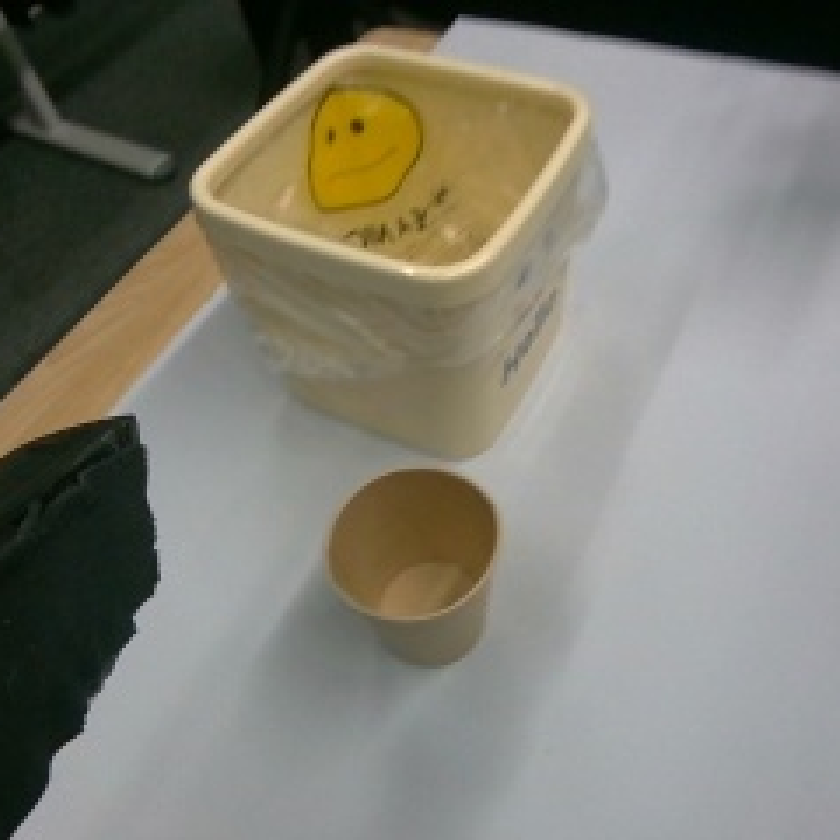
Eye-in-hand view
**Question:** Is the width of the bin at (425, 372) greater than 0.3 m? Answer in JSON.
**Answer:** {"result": false}

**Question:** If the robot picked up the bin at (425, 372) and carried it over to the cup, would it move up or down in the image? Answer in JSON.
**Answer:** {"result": "down"}

